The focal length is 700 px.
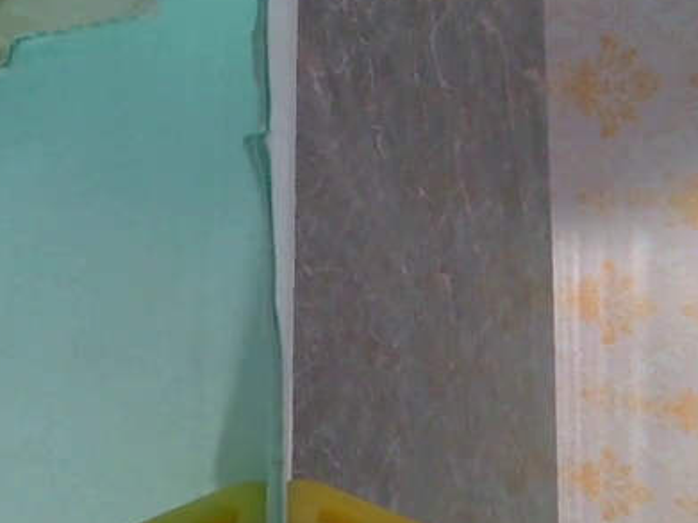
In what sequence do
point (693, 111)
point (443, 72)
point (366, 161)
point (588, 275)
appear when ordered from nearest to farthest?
point (366, 161) < point (443, 72) < point (693, 111) < point (588, 275)

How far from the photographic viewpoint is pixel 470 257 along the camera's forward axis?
385 millimetres

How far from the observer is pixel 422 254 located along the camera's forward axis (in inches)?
13.35

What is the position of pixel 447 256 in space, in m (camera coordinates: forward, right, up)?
(0.361, 0.049, 0.003)

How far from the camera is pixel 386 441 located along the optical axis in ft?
1.076

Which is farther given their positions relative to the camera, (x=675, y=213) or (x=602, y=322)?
(x=602, y=322)

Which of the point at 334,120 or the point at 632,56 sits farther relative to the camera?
the point at 632,56

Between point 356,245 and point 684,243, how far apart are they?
0.252 m

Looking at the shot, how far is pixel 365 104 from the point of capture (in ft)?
0.946

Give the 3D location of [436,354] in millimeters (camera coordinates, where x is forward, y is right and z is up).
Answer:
(361, 44, -47)

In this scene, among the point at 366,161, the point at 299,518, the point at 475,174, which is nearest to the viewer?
the point at 299,518

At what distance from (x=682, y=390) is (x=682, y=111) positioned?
0.181m

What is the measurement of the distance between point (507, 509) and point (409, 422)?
0.165 m

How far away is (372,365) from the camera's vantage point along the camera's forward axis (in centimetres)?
31.1

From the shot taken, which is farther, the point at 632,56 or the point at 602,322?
the point at 602,322

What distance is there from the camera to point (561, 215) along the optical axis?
1.574 ft

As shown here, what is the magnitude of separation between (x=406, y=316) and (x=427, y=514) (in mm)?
114

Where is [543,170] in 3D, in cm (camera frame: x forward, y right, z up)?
(46.3, 12.4, 5.9)

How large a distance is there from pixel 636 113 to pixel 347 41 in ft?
0.776

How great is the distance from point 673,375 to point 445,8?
292 mm

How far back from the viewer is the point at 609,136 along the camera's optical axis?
17.61 inches

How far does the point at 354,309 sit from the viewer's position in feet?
0.972

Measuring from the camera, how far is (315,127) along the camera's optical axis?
0.859 feet
